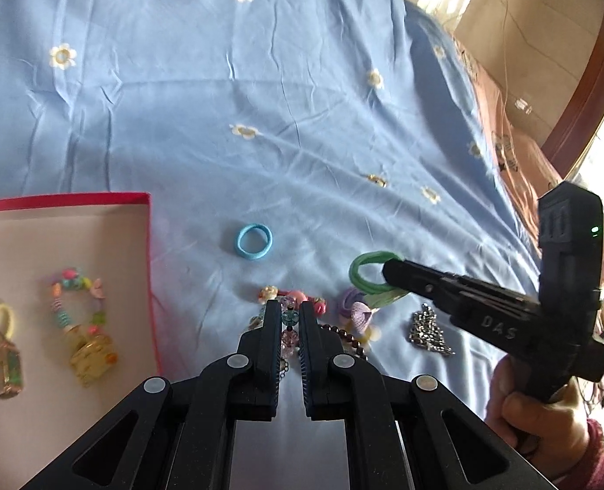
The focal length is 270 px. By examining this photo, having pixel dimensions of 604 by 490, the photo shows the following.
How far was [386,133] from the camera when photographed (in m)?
0.52

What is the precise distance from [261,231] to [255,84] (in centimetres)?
28.7

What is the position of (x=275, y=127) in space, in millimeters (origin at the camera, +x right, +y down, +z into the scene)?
(-40, -182, 392)

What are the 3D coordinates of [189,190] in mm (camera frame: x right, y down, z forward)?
(-120, -58, 268)

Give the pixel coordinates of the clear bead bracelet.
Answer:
(288, 333)

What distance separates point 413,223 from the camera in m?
0.36

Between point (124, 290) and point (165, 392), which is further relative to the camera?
point (124, 290)

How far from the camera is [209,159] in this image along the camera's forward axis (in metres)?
0.30

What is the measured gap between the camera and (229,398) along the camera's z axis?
0.06 metres

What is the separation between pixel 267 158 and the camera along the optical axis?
340 millimetres

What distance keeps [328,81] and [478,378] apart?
1.750ft

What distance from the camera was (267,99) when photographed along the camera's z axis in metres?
0.40

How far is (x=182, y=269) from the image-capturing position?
0.721 feet

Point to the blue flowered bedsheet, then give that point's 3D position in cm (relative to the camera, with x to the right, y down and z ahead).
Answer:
(301, 96), at (0.1, -26.3, 43.1)

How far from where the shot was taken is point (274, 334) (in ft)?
0.30

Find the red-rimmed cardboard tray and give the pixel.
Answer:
(149, 267)

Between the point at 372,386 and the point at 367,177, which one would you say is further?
the point at 367,177

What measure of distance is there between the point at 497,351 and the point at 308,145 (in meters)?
0.40

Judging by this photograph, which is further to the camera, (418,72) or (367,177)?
(418,72)

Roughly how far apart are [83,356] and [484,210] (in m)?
0.72
